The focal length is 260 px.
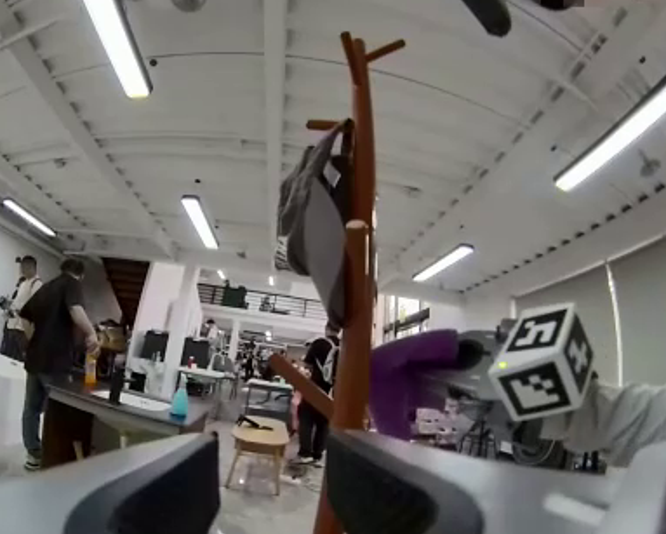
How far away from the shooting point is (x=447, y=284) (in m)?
4.689

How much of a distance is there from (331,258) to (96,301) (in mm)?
5406

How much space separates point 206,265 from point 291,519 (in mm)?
3625

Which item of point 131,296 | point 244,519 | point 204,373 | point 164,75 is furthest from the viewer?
point 131,296

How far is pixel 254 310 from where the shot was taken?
4.047 meters

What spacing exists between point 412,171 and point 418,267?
1901 millimetres

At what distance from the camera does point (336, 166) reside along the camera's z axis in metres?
0.376

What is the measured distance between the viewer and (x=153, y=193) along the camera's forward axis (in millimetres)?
2694

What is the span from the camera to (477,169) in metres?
2.281

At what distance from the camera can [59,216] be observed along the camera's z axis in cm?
281.8

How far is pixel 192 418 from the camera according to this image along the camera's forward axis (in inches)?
38.22

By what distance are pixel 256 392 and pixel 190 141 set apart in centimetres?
341.1

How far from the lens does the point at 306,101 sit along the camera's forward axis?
1.789 m

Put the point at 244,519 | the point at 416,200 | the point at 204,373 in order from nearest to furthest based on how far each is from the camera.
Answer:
the point at 244,519 < the point at 416,200 < the point at 204,373

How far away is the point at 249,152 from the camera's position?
222.7 cm

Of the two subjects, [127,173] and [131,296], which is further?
[131,296]

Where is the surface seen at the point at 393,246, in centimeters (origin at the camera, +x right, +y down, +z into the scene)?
(84.7, -29.6, 372.3)

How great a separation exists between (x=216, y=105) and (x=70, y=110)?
4.475ft

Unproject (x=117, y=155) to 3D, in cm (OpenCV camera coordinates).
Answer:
(-212.5, -125.0, 206.9)

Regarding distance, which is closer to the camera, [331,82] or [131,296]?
[331,82]

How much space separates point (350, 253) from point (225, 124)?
2.244 m

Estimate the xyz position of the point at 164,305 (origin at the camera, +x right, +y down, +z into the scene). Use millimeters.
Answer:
(-2765, 579, 3704)
